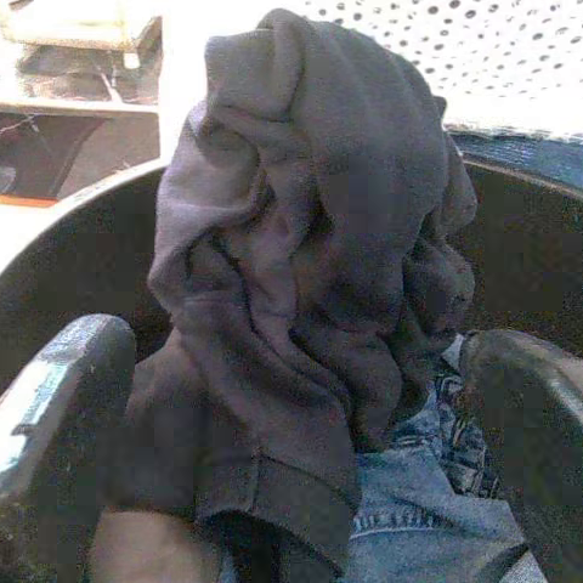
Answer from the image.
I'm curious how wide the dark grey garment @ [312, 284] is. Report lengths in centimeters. About 15.7 cm
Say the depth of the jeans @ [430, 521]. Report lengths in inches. About 10.5 in
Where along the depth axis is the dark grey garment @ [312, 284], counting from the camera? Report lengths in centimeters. About 22.5 cm
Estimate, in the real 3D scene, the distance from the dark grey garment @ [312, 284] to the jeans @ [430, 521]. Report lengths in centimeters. About 15.1 cm
